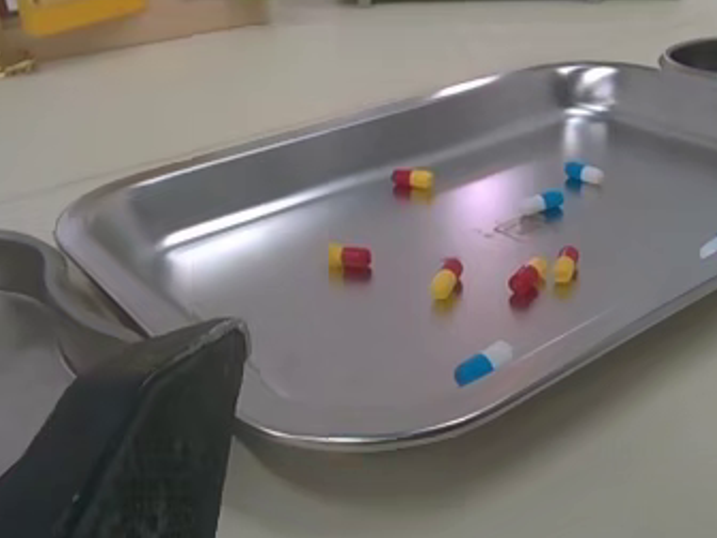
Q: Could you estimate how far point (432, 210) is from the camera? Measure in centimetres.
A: 34.3
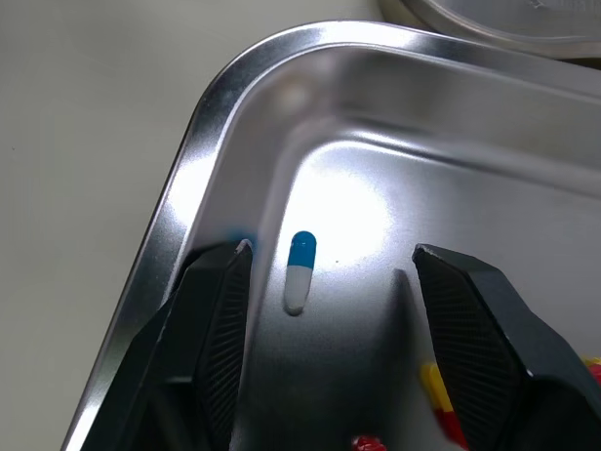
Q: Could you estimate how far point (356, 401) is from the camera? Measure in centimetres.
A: 10.2
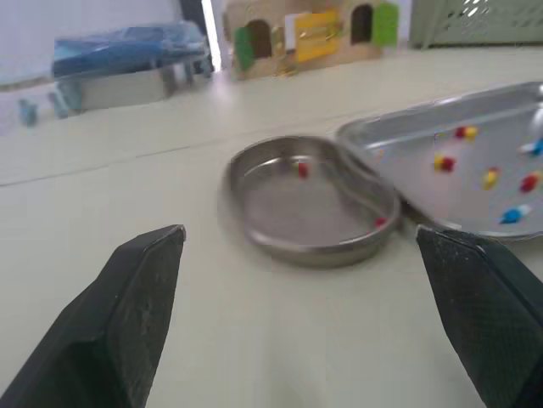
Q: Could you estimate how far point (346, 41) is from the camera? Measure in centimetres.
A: 61.9
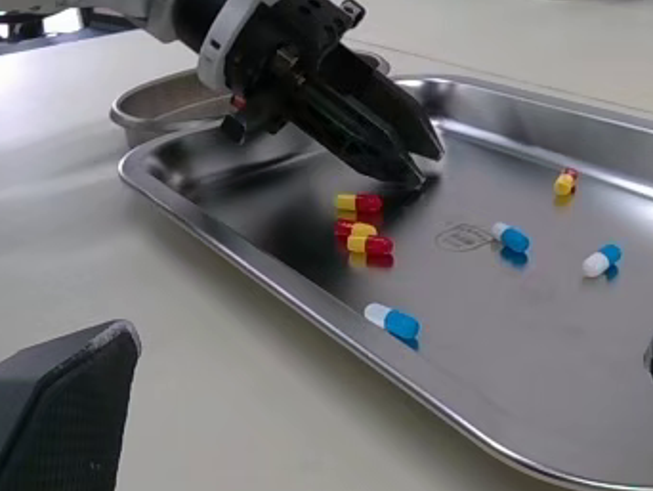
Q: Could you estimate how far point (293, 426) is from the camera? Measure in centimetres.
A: 21.2
